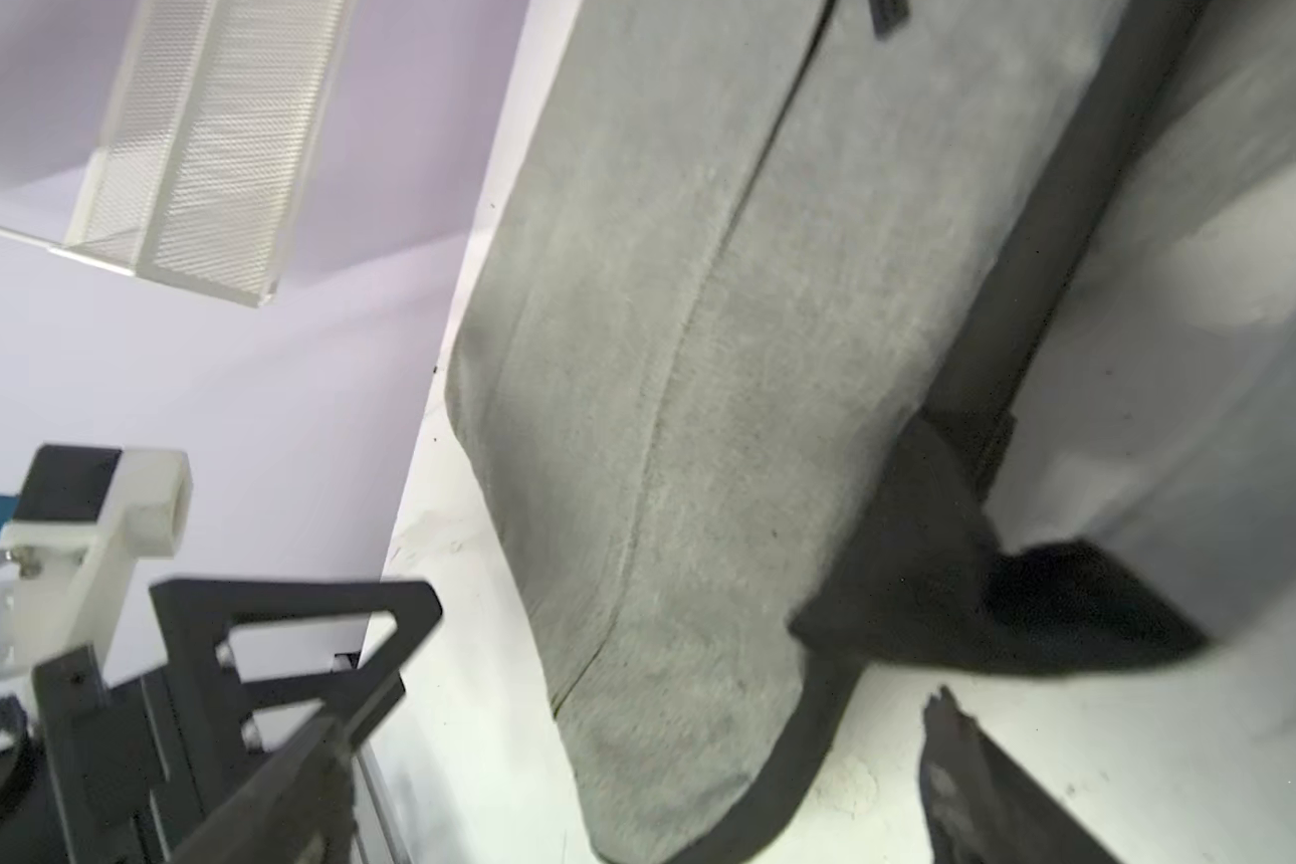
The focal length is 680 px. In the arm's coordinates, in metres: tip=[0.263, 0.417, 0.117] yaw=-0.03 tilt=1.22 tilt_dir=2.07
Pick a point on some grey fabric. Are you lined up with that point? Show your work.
Grey fabric: pixel (696, 356)
Where the gripper would land if lowered straight down: (1001, 756)
Error right in the image ≈ -0.031 m
Error up in the image ≈ 0.088 m
Image right, in the arm's axes = (cos(yaw), sin(yaw)) = (cos(-0.03), sin(-0.03)) = (1.000, -0.030)
Image up, in the arm's axes = (-sin(yaw), cos(yaw)) = (0.030, 1.000)
Move = error right * image right + error up * image up = -0.031 * (1.000, -0.030) + 0.088 * (0.030, 1.000) = (-0.028, 0.089) m
Goal = tip + move = (0.263, 0.417) + (-0.028, 0.089) = (0.235, 0.506) m
Distance to move = sqrt((-0.028)^2 + 0.089^2) = 0.093 m
Lined up (within 0.02 m)? 0.093 >= 0.02, so no
